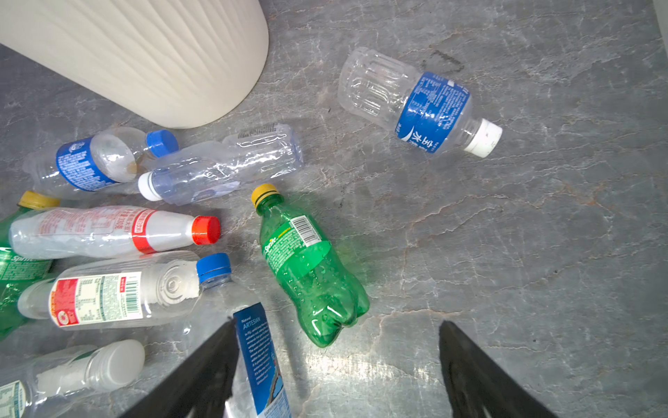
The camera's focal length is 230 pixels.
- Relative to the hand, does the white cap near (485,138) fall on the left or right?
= right
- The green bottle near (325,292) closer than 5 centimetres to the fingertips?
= No.
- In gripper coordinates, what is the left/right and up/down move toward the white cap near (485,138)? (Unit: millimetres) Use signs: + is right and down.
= (141, -38)
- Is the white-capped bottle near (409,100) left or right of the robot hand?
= right
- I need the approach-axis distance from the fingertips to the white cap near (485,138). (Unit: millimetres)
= 157
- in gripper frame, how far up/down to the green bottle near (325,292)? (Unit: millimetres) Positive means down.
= 62
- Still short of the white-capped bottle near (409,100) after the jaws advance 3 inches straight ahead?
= Yes.
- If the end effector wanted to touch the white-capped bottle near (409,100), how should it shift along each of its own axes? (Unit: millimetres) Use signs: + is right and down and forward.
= (70, -67, 173)
